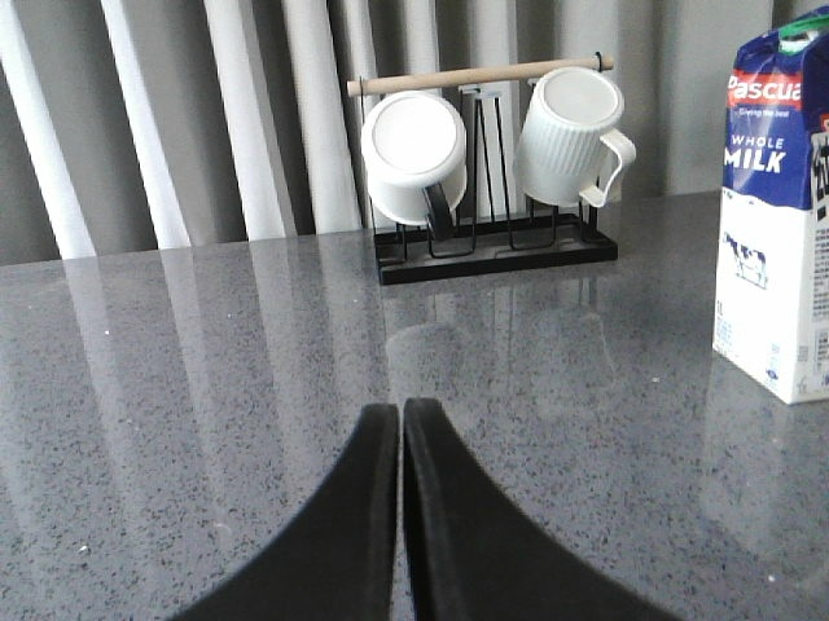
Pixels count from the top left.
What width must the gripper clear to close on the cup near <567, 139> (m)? 0.097
